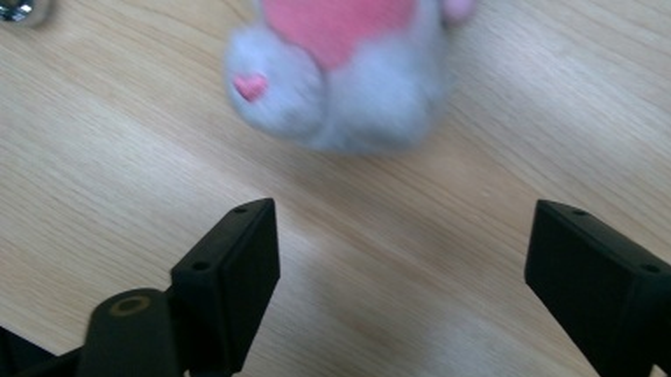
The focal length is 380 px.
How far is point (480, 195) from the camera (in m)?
0.128
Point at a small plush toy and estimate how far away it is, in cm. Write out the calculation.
Location: (337, 64)
Edges: (226, 77), (447, 77)
Size in the image = 447 - 226 = 221 px
Physical size ~ 4.7 cm
Distance from the camera = focal length * physical size / size in the image = 380 * 4.7 / 221 = 8.1 cm
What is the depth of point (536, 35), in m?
0.121
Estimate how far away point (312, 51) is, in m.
0.077
